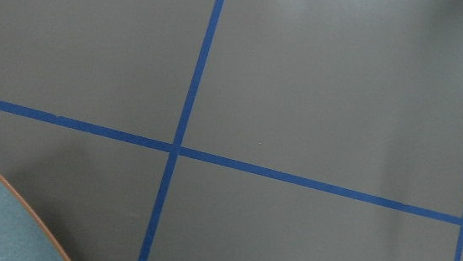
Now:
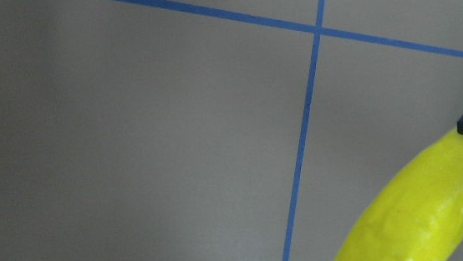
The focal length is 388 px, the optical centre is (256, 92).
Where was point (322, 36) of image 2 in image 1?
out of view
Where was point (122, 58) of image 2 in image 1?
[287, 236]
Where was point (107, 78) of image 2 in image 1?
[272, 252]
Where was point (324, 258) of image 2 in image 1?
out of view
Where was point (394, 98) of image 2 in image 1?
out of view
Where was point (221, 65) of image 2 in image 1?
[371, 250]
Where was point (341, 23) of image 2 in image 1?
out of view
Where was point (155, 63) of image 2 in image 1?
[314, 242]
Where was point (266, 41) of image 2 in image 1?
[415, 230]
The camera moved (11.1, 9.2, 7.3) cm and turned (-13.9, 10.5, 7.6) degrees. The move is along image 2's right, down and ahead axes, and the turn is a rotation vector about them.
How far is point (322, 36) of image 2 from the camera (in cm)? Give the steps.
Match in image 1: out of view, so can't triangulate
Estimated depth ~ 52.7 cm
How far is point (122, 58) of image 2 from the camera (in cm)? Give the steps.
Match in image 1: (287, 236)
Lens distortion: small
With the camera's turn undone = (287, 236) rotated by (13.9, -10.5, -7.6) degrees = (228, 135)
Shift in x = 228 - 122 = 106 px
Pixels from centre = 228 - 256 = -28 px
Depth = (focal length * move right - pixels from centre * move ahead) / shift = (388 * 11.1 - (-28) * 7.3) / 106 = (4306.8 - (-204.4)) / 106 = 4511.2 / 106 = 42.6 cm
